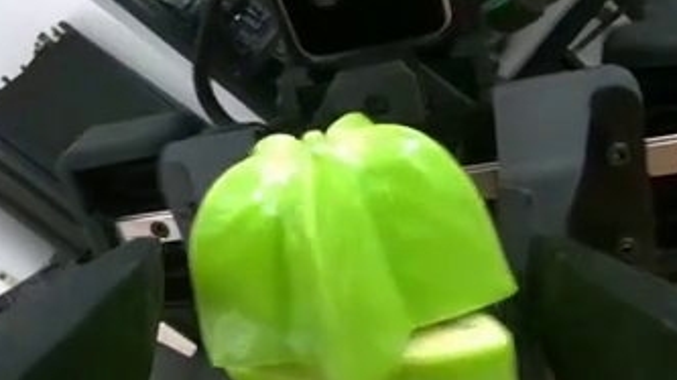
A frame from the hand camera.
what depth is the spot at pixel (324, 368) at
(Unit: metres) roughly 0.096 metres
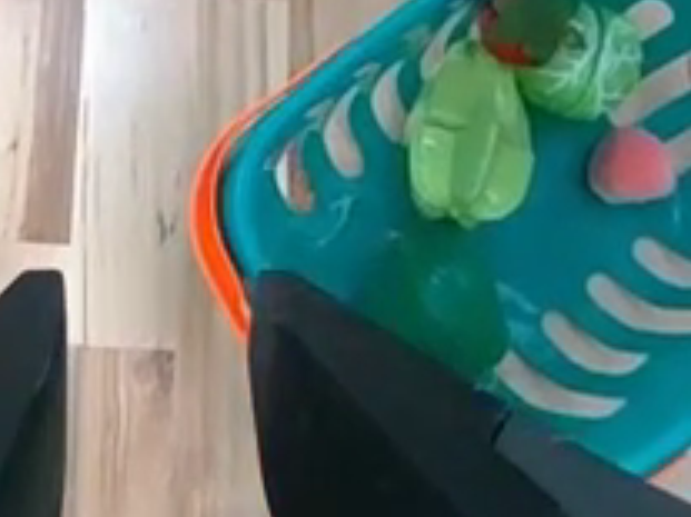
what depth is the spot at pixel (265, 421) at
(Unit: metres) roughly 0.103 metres
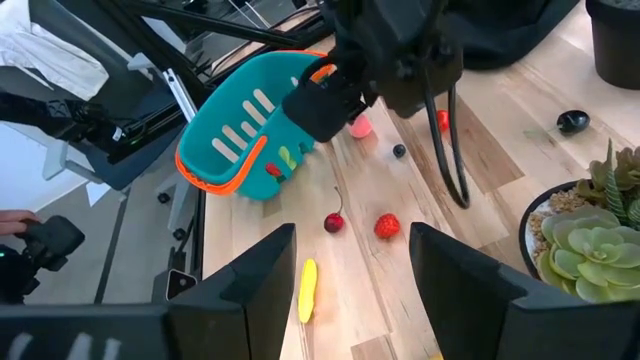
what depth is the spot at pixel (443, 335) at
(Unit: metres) roughly 0.082 metres
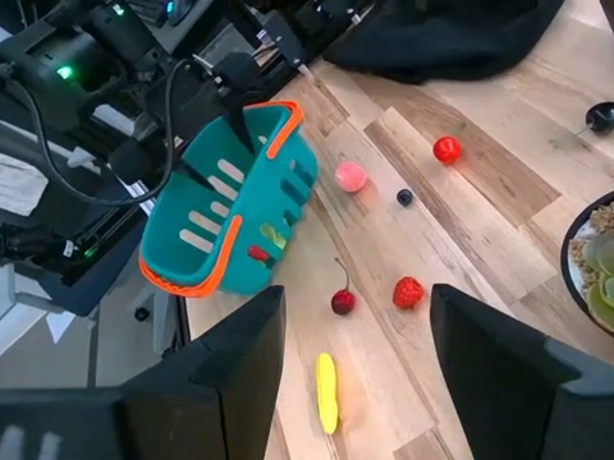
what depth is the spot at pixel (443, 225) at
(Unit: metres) roughly 0.370 metres
